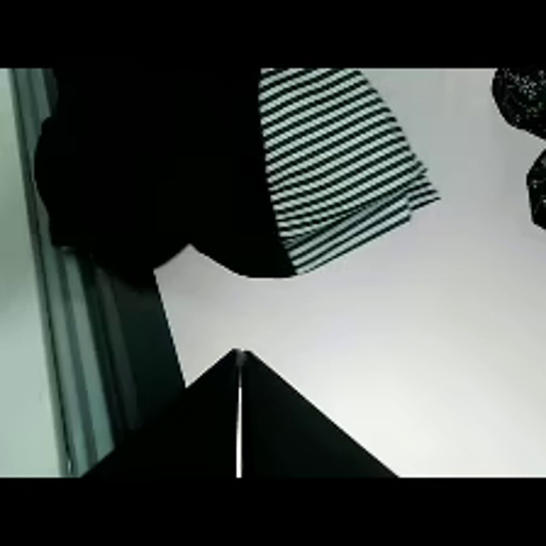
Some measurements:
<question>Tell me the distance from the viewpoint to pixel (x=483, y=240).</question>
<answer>I'd estimate 45.7 centimetres.</answer>
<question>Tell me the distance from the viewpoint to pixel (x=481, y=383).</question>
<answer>I'd estimate 39.8 centimetres.</answer>
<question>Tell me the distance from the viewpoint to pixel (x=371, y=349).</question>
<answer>I'd estimate 42.7 centimetres.</answer>
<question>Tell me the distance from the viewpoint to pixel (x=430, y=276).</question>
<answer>I'd estimate 44.8 centimetres.</answer>
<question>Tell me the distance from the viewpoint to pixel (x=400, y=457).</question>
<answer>I'd estimate 38.7 centimetres.</answer>
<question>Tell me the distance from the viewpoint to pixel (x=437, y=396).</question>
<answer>I'd estimate 40.1 centimetres.</answer>
